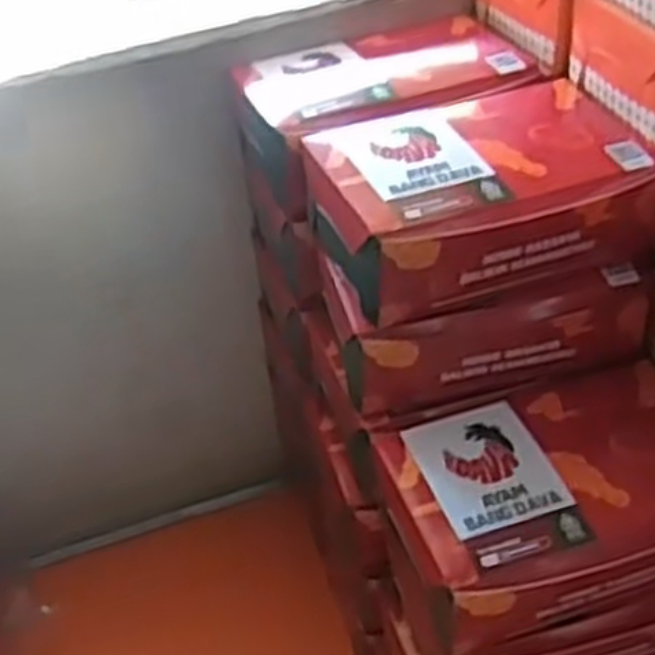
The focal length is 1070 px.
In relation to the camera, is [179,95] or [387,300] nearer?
[387,300]

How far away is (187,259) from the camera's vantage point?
769 mm

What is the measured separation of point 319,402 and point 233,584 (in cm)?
19.0

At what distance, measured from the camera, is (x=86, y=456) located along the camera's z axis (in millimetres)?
815

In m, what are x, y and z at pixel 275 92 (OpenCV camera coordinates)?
(-0.032, -0.146, 0.666)

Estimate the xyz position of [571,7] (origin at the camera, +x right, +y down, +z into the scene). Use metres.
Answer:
(0.146, -0.191, 0.638)

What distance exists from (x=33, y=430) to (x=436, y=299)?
37.5 cm

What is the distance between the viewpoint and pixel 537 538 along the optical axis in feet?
1.758

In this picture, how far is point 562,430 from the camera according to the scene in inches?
23.25

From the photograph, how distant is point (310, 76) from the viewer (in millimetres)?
680

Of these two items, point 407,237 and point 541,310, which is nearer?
point 407,237

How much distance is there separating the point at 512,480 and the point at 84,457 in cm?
37.7

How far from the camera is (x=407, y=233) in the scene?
1.761 ft

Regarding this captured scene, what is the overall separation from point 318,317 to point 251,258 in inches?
4.67

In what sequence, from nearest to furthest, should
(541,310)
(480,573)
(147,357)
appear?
(480,573)
(541,310)
(147,357)

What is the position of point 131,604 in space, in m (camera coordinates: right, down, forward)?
(-0.150, 0.212, 0.824)

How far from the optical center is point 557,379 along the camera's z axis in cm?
61.1

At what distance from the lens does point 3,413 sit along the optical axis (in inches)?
31.12

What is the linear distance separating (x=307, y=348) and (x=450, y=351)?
14.3cm

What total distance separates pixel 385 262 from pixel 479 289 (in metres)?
0.062

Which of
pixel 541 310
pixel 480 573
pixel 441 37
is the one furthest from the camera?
pixel 441 37

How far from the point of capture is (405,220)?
0.542 metres

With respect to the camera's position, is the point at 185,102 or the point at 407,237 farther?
the point at 185,102
